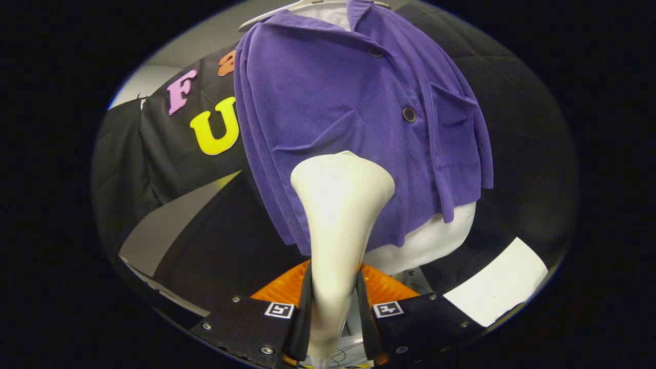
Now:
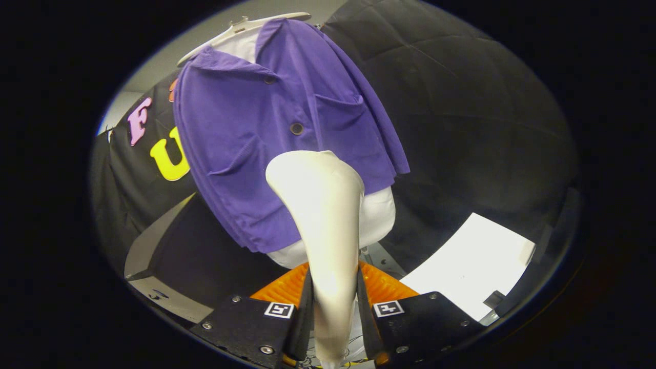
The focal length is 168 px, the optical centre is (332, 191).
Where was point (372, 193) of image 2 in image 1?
[461, 206]
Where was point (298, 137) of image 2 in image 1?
[409, 125]
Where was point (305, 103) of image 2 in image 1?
[418, 88]
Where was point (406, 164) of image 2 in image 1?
[491, 179]
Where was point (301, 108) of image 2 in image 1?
[414, 93]
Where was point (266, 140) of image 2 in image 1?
[366, 119]
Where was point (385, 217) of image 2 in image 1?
[462, 232]
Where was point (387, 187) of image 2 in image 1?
[474, 202]
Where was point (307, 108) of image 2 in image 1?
[420, 95]
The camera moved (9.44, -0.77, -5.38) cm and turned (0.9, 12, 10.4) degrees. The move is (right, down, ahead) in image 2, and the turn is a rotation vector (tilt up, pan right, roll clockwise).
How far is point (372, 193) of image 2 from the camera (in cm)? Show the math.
Match in image 1: (461, 206)
Lens distortion: too large to triangulate
Estimated depth ≈ 31.7 cm
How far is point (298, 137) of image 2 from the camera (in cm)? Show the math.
Match in image 1: (409, 125)
Lens distortion: too large to triangulate
Estimated depth ≈ 25.6 cm
